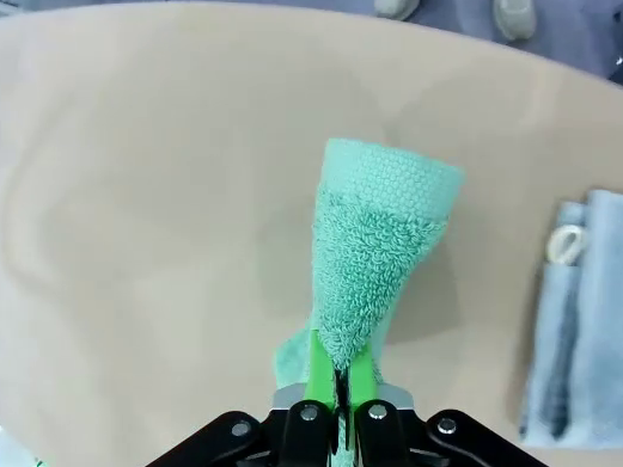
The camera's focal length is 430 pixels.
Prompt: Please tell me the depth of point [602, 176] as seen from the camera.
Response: Maybe 10.4 in.

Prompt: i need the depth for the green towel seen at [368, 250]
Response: I'd say 5.1 in.

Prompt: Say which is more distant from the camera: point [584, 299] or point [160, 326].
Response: The more distant is point [160, 326].

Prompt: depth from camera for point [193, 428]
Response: Around 15.1 in.

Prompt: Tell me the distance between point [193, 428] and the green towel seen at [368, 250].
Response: Best guess: 13.5 in.

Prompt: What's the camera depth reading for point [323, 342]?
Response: 5.3 in or so.

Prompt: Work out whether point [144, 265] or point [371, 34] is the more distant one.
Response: Probably point [144, 265].

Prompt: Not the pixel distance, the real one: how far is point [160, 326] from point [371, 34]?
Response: Approximately 12.3 in.

